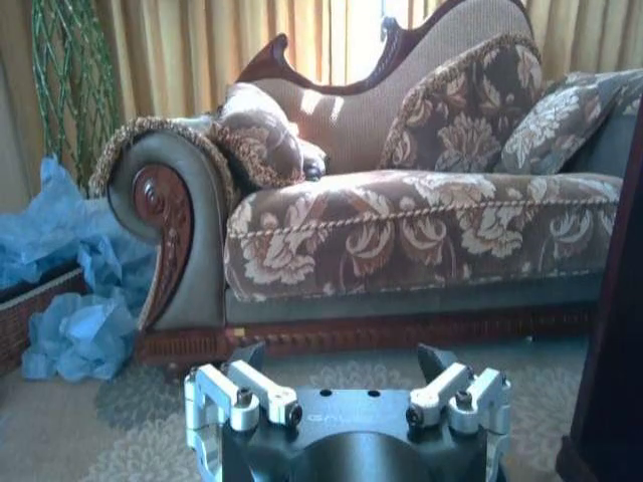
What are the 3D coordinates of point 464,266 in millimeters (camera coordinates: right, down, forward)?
(393, 48, 925)

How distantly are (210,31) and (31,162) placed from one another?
127.5 cm

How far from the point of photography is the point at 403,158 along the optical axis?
4.837 ft

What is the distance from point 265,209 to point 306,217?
116 millimetres

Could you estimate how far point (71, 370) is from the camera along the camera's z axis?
3.400 ft

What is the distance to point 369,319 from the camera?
1037 mm

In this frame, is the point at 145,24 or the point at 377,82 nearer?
the point at 377,82

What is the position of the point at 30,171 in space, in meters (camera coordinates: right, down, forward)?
(-1.838, -0.338, 2.016)

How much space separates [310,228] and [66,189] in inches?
49.23

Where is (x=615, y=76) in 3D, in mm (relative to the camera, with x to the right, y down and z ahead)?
(1144, -495, 1287)

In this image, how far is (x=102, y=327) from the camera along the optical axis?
101.8 centimetres

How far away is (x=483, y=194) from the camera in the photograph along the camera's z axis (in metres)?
0.946

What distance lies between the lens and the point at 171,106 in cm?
228.5

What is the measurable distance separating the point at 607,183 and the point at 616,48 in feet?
7.548

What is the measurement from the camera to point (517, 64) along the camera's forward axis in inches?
60.55

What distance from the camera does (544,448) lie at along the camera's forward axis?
844mm

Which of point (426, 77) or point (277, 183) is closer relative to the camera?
point (277, 183)

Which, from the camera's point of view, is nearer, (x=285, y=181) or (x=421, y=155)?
(x=285, y=181)

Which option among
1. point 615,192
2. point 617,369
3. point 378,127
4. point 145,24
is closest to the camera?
point 617,369

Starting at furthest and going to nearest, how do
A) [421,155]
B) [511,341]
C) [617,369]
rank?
1. [421,155]
2. [511,341]
3. [617,369]

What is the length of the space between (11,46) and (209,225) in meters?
1.925

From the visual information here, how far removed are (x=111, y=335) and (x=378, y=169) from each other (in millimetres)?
1158

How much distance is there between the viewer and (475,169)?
1.457 meters
